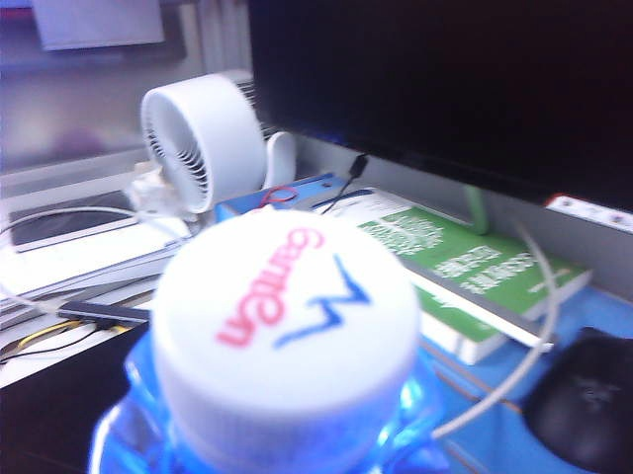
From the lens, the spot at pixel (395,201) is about 0.556 m away.
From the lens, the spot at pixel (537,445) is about 0.273 m away.
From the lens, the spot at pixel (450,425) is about 0.308 m away.
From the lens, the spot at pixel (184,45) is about 0.810 m away.
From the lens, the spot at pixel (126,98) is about 0.780 m away.
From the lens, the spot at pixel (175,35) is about 0.793 m away.
